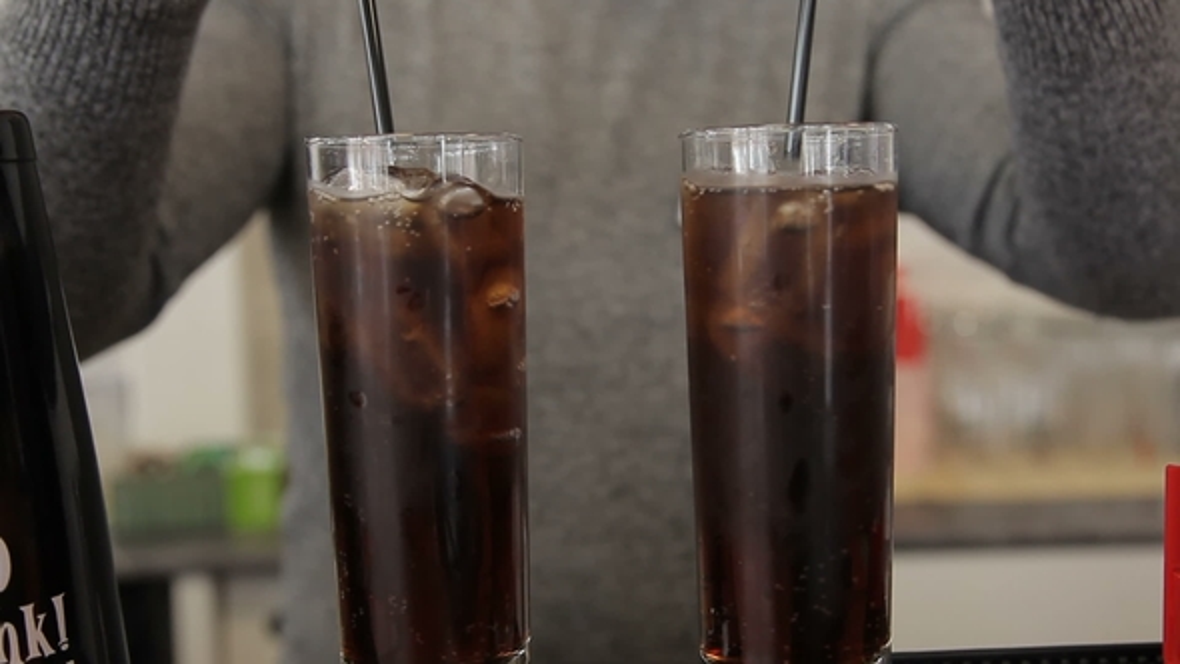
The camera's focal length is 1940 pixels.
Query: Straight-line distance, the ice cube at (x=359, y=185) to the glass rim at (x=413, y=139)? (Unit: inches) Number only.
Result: 0.9
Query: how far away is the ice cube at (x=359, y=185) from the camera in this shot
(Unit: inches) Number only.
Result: 22.9
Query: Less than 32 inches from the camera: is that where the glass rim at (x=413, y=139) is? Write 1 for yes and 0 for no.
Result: 1
